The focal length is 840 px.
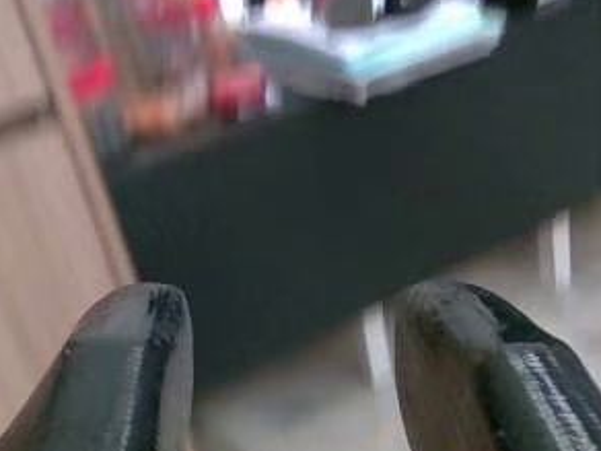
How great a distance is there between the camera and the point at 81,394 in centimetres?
7.0

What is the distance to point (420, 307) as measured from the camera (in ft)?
0.313

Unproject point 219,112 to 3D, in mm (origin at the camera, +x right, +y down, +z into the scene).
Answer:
(-106, -144, 1065)

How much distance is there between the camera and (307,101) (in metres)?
1.059

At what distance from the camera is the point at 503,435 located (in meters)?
0.069

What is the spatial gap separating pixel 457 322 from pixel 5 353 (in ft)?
2.531

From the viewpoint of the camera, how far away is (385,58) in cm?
103.4

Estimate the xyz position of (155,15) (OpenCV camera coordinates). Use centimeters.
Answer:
(-18.1, -25.9, 102.6)

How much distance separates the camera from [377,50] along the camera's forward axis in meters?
1.028

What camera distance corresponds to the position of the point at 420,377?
0.313 ft

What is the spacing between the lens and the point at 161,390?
0.237 ft

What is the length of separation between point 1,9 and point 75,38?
30.0 centimetres

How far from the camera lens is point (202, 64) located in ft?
3.637

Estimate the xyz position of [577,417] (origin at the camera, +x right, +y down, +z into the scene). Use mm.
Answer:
(22, 15, 68)
